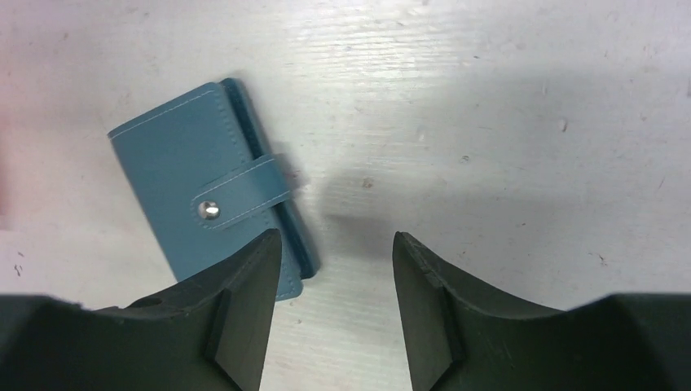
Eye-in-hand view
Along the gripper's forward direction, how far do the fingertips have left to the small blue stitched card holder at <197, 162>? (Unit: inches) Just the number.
1.4
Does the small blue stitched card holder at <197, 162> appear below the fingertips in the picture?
no
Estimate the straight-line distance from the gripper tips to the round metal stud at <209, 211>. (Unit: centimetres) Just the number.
6.0
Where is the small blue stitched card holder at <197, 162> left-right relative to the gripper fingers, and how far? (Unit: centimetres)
6.4 to the left
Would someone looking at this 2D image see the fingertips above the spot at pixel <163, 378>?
yes
